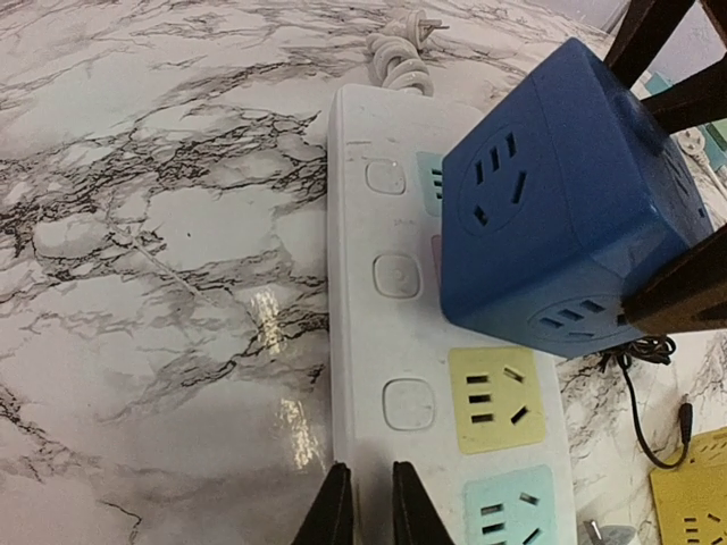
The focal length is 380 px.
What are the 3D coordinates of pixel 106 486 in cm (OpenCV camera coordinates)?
(-9.0, 7.0, 9.6)

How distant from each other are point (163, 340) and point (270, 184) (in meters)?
0.082

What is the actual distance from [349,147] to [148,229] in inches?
3.51

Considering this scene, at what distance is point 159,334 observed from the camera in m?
0.124

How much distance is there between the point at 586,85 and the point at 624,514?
7.31 inches

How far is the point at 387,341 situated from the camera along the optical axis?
0.112 m

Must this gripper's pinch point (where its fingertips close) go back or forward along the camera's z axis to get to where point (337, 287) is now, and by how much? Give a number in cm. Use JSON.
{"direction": "forward", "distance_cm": 2.8}

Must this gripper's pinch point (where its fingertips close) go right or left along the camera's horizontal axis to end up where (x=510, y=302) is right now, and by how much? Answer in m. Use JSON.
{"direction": "right", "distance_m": 0.032}

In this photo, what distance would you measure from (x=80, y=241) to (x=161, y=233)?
1.51 inches

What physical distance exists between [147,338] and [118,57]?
0.191 meters

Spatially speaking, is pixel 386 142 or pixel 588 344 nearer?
pixel 588 344

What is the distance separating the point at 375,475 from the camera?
0.094 m

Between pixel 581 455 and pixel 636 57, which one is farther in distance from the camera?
pixel 581 455

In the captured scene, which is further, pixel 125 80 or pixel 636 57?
pixel 125 80

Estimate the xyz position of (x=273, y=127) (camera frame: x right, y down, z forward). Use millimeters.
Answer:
(-49, -77, 179)

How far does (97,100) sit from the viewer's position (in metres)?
0.162

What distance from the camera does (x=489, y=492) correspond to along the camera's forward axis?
9.9 centimetres

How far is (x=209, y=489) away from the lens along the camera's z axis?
0.348ft

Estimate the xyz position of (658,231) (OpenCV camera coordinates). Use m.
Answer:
(0.049, -0.008, 0.053)

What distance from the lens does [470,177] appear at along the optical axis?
10.5cm

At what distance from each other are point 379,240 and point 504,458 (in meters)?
0.081

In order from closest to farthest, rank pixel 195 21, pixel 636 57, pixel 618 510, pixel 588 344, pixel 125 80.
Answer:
1. pixel 636 57
2. pixel 588 344
3. pixel 618 510
4. pixel 125 80
5. pixel 195 21

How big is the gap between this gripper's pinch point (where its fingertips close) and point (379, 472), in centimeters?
0.3

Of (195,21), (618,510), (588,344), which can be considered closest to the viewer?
(588,344)

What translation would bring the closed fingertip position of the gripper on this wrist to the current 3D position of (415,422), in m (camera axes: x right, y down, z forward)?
(0.012, -0.013, 0.010)

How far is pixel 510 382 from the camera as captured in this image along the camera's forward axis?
0.116 metres

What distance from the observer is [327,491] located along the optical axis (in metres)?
0.078
